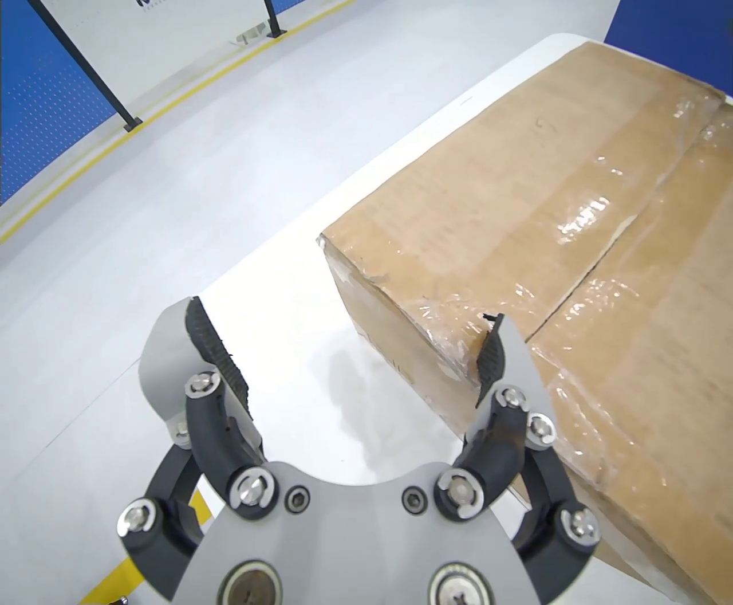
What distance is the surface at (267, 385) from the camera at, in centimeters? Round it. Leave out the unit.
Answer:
29
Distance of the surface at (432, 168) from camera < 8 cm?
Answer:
no
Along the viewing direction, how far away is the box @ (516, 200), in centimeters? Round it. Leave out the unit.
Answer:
13
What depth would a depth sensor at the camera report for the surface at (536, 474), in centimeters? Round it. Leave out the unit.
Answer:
7
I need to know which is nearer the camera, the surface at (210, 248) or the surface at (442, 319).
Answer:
surface at (442, 319)
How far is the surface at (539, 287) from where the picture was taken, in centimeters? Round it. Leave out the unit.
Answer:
12
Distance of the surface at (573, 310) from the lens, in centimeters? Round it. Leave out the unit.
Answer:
11
